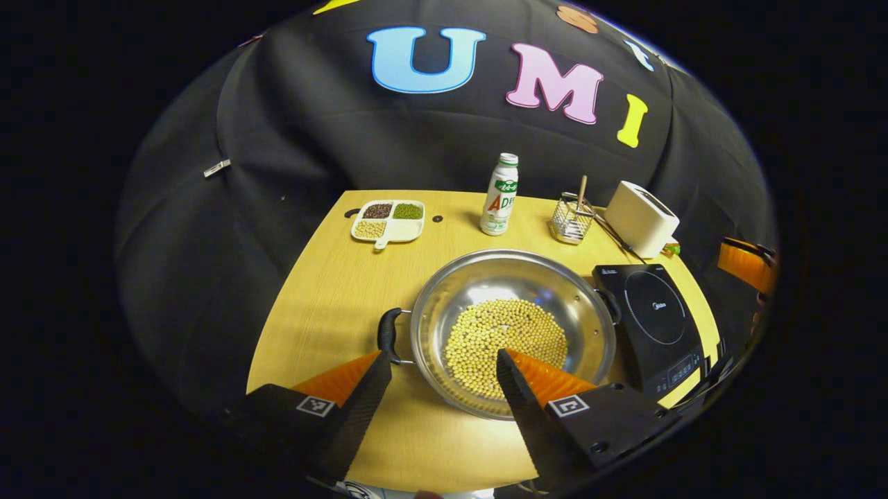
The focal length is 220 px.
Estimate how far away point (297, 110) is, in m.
0.40
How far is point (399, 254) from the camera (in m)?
0.44
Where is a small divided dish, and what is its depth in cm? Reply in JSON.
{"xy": [402, 229], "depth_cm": 47.3}
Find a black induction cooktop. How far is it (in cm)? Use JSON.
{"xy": [624, 281], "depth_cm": 31.5}
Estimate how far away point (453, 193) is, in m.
0.65
